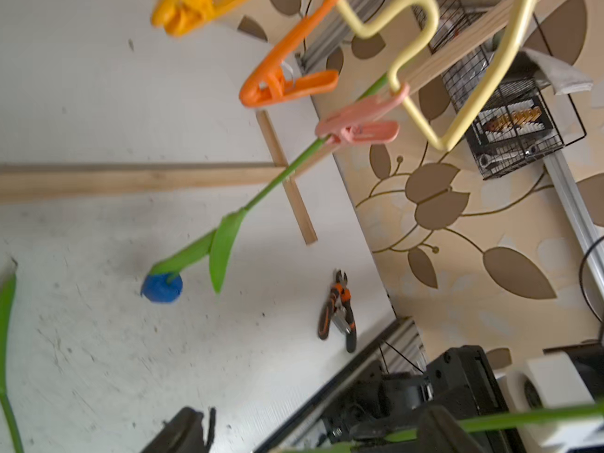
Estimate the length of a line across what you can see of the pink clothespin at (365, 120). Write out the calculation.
True size ≈ 2.9 cm
Opposite edges: (358, 101), (374, 142)
Apparent size = √((374 − 358)² + (142 − 101)²) = 44 px
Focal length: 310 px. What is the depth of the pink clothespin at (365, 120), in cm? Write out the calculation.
Depth = focal length × true size / apparent size = 310 × 2.9 / 44 = 20.4 cm
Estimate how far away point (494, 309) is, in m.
0.718
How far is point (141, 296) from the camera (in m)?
0.385
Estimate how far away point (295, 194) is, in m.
0.626
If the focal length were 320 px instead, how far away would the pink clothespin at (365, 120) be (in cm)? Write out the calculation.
Depth = focal length × true size / apparent size = 320 × 2.9 / 44 = 21.1 cm
